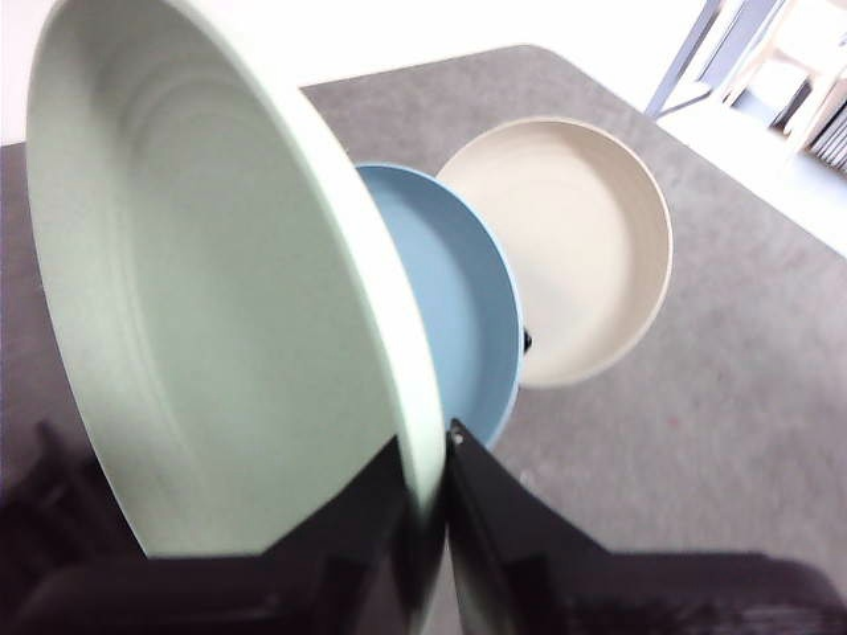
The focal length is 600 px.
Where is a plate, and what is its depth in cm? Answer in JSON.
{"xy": [575, 208], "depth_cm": 46.0}
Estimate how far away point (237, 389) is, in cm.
18.8
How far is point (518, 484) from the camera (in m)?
0.10
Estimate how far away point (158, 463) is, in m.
0.21
